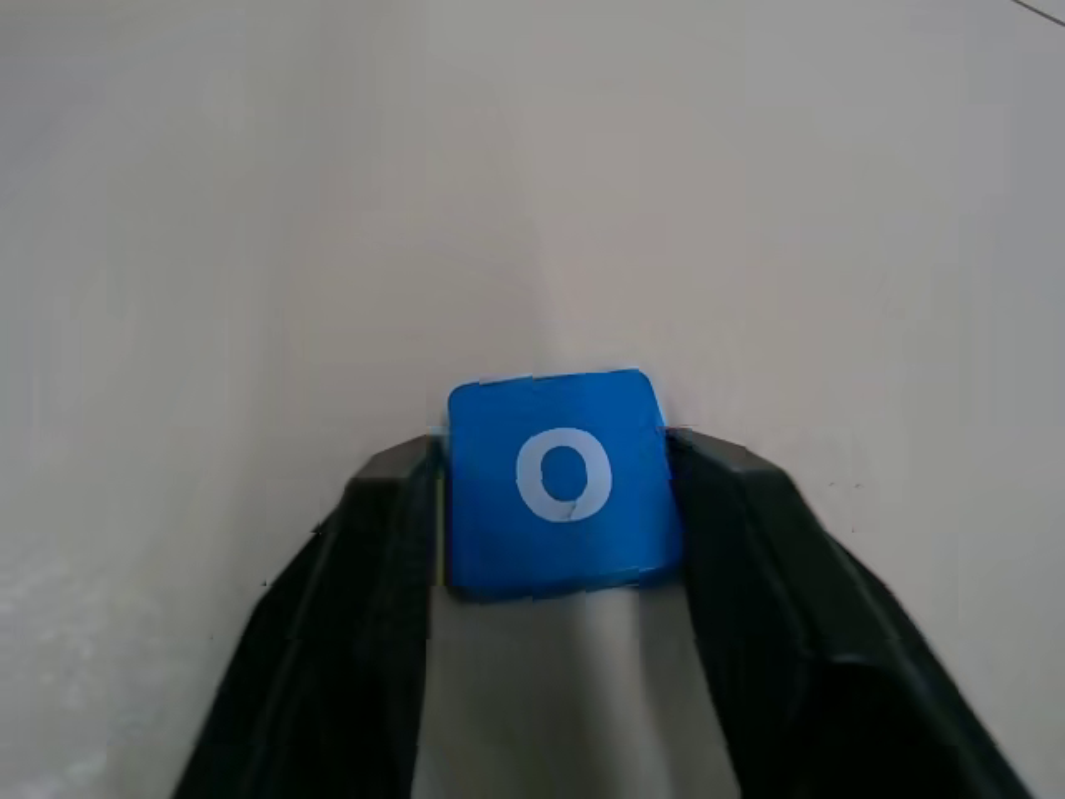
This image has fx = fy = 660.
The estimated width of the small blue tile near [561, 483] is 1.3 inches.
The z-distance from the camera to the small blue tile near [561, 483] is 3.7 inches.
